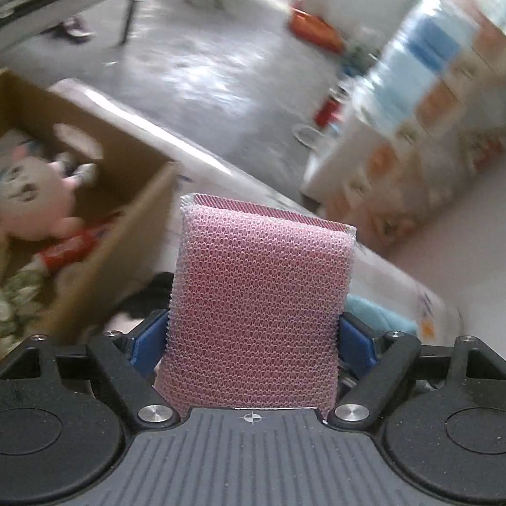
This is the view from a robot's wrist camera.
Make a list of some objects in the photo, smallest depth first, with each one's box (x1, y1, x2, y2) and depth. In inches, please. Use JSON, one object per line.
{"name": "red tube", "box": [34, 213, 120, 275], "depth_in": 11.3}
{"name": "light blue cloth", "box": [345, 294, 417, 335], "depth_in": 13.5}
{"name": "plastic water bottle", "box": [340, 25, 387, 78], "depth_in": 68.0}
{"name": "orange plastic bag", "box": [289, 8, 344, 53], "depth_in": 68.6}

